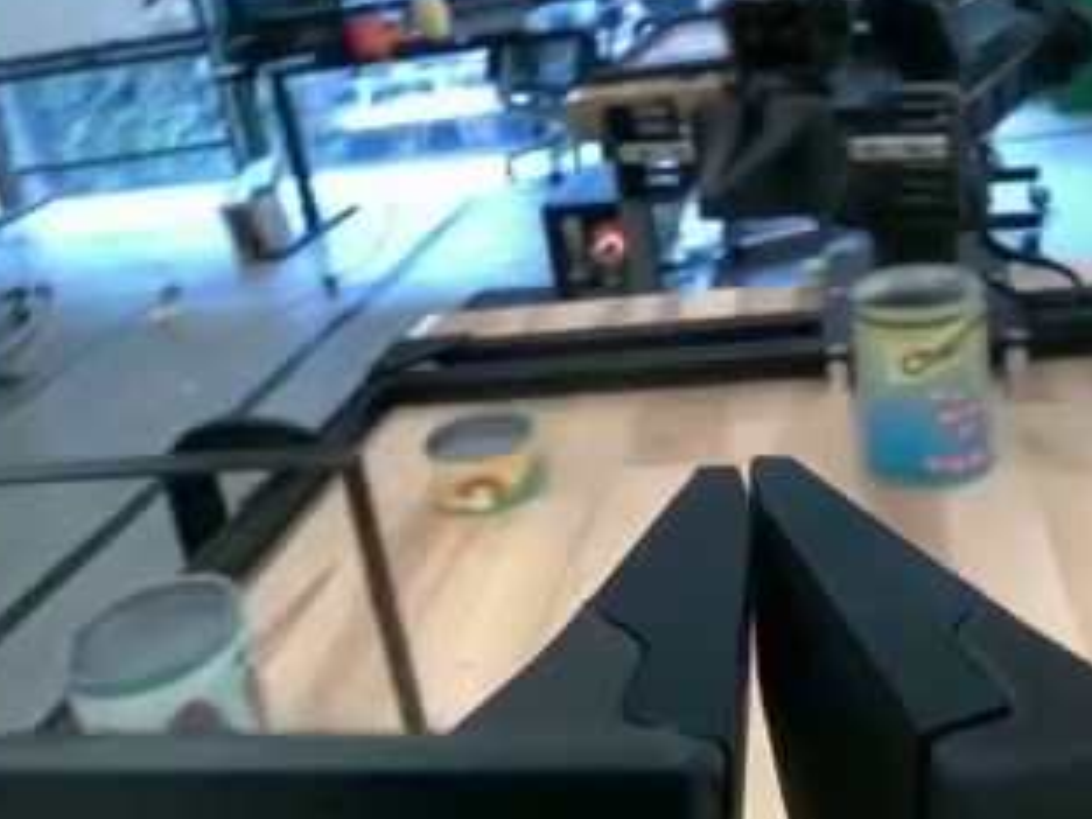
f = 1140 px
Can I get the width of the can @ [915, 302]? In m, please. It's about 0.065 metres across.
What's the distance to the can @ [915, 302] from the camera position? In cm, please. I'd say 55.5 centimetres.
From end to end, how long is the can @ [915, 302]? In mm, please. About 110 millimetres, I think.
